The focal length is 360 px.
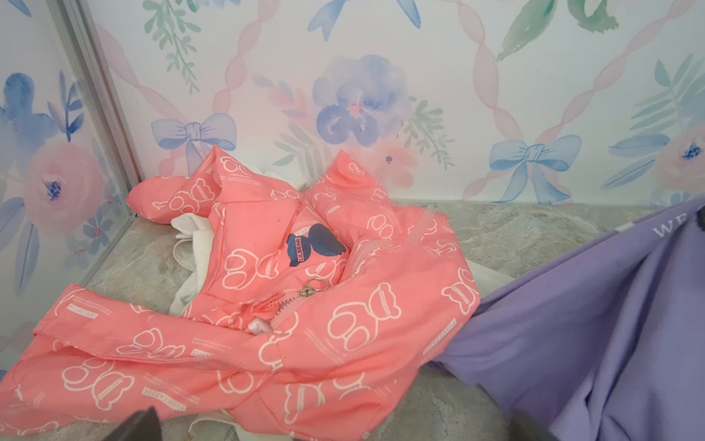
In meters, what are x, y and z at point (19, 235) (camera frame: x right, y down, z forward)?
(-0.408, 0.017, 0.407)

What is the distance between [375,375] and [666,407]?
0.644 feet

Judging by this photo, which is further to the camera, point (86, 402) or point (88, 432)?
point (88, 432)

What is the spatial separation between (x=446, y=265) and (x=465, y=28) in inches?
12.83

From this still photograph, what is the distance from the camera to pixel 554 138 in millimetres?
601

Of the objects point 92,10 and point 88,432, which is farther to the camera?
point 92,10

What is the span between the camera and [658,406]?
25.6 cm

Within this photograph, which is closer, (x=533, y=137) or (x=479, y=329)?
(x=479, y=329)

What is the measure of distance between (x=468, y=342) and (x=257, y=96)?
44.2cm

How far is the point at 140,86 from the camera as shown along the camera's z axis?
1.759ft

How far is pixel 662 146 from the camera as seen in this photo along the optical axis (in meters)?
0.61

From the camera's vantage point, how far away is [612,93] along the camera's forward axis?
563 millimetres

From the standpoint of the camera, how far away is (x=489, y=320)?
322mm

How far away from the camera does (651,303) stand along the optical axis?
27.3 centimetres

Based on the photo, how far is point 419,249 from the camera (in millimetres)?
420

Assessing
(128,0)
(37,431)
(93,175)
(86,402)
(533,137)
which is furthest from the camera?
(533,137)

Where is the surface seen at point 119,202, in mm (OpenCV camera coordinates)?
(-410, -29, 597)

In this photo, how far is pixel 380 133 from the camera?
0.59 meters

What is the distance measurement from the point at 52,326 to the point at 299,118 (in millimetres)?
406

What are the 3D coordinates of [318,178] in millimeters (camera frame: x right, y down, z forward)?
(-64, -68, 631)

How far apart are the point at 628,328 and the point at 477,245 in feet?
0.89

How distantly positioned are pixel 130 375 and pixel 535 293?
343 mm

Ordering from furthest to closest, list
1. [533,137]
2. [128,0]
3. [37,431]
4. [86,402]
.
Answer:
[533,137]
[128,0]
[37,431]
[86,402]
